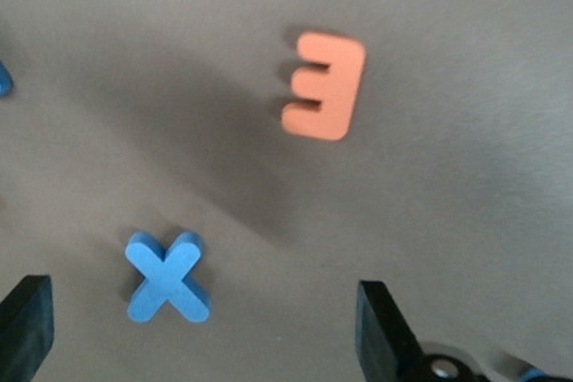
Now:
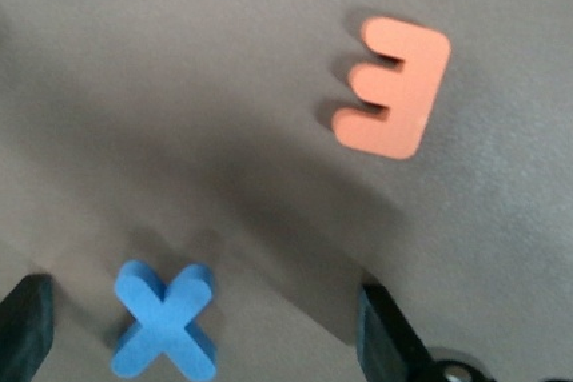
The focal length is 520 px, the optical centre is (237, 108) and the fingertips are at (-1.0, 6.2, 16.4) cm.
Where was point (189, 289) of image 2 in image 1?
[183, 251]
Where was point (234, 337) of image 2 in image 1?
[223, 284]
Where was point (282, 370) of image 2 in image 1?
[263, 309]
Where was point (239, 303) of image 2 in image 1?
[225, 258]
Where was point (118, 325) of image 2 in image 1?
[131, 282]
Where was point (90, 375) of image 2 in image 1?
[113, 323]
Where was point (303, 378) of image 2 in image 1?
[281, 315]
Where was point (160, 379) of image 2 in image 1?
[167, 321]
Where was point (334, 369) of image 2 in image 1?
[305, 306]
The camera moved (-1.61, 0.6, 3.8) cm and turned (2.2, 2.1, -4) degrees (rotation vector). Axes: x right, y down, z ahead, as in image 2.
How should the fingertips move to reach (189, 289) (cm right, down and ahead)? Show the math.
In image 1: (183, 251)
Lens distortion: small
Corrected for the turn = (183, 251) rotated by (-2.2, -2.1, 4) degrees = (152, 269)
Parallax in x = 152 - 189 = -37 px
Pixels from centre = 152 - 237 = -85 px
Depth = (focal length * move right - pixels from centre * move ahead) / parallax = (520 * (-1.61) - (-85) * 3.8) / (-37) = (-837.2 - (-323)) / (-37) = -514.2 / (-37) = 13.9 cm
Right of the camera = (x - centre x) * depth / focal length = (189 - 237) * 13.9 / 520 = -1.3 cm
Down from the camera = (y - centre y) * depth / focal length = (289 - 108) * 13.9 / 520 = 4.8 cm
From the fingertips = (right, down, depth) - fingertips = (-1.3, 4.8, 13.9) - (-1.0, 6.2, 16.4) = (-0.3, -1.4, -2.5) cm
Would the fingertips close on that exact spot? maybe
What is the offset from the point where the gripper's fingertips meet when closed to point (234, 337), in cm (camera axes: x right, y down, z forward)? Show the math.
In image 1: (223, 284)
Lens distortion: small
Corrected for the turn = (223, 284) rotated by (-2.2, -2.1, 4) degrees = (190, 305)
Parallax in x = 190 - 234 = -44 px
Pixels from centre = 190 - 237 = -47 px
Depth = (focal length * move right - pixels from centre * move ahead) / parallax = (520 * (-1.61) - (-47) * 3.8) / (-44) = (-837.2 - (-178.6)) / (-44) = -658.6 / (-44) = 15.0 cm
Right of the camera = (x - centre x) * depth / focal length = (234 - 237) * 15.0 / 520 = -0.1 cm
Down from the camera = (y - centre y) * depth / focal length = (337 - 108) * 15.0 / 520 = 6.6 cm
From the fingertips = (right, down, depth) - fingertips = (-0.1, 6.6, 15.0) - (-1.0, 6.2, 16.4) = (0.9, 0.4, -1.4) cm
Would the fingertips close on that exact spot? yes
